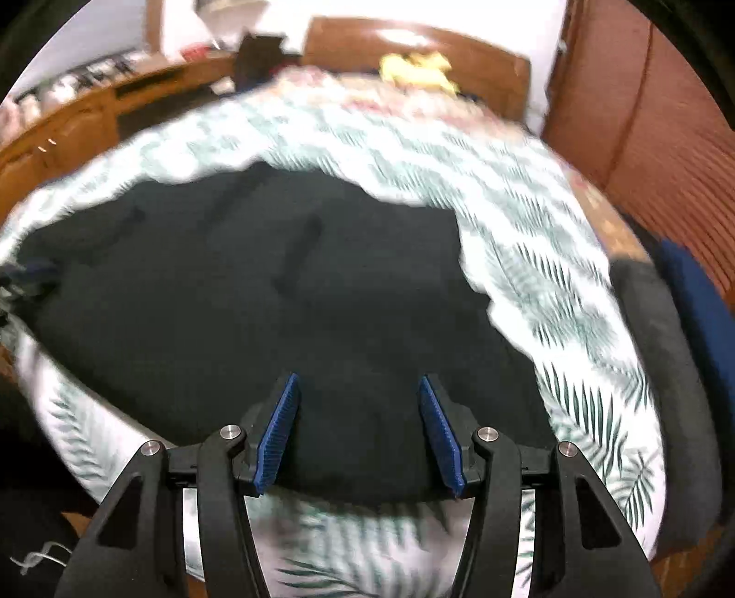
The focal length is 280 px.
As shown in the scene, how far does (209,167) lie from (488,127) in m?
1.071

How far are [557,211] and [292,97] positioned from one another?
0.945m

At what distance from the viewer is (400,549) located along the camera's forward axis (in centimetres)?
9.5

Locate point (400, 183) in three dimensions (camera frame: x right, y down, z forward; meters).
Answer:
(0.049, -0.165, 0.384)

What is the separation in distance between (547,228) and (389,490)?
431 mm

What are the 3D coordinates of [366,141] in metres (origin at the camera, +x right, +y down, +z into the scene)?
(-0.001, -0.314, 0.508)

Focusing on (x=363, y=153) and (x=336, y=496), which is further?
(x=363, y=153)

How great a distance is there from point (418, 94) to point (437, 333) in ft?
4.810

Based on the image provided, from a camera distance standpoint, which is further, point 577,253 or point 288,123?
point 288,123

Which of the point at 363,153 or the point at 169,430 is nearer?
the point at 169,430

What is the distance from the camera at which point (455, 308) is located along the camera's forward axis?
0.551ft

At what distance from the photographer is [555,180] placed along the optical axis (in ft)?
1.737

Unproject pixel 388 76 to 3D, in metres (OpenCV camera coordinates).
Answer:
(0.128, -1.228, 1.223)

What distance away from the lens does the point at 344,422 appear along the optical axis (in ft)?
0.358

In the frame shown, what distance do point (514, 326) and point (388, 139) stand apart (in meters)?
0.483

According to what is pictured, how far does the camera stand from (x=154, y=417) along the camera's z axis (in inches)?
4.03

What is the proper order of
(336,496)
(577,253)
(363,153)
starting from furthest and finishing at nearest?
(363,153) > (577,253) > (336,496)

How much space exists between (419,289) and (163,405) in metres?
0.159

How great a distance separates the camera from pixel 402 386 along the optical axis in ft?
0.413

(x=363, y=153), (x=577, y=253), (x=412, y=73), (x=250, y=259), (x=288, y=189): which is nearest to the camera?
(x=250, y=259)

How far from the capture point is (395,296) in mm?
169

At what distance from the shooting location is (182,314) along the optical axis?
0.465 ft

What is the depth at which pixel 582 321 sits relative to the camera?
242 millimetres
